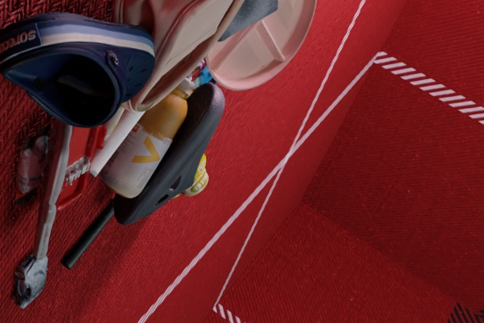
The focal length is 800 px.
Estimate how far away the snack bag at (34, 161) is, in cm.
91.5
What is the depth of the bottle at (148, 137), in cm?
114.7
